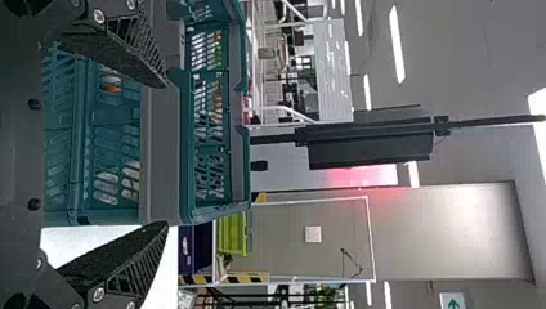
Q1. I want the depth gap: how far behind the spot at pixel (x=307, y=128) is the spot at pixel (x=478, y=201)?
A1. The spot at pixel (x=478, y=201) sits 1.6 ft further back.

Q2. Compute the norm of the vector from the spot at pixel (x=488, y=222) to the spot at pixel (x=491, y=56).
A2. Looks like 4.5 ft.

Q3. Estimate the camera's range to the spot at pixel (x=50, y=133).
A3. That's 1.1 ft.

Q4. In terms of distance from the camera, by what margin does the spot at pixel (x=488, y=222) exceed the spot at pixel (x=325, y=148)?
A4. 1.4 ft more distance.

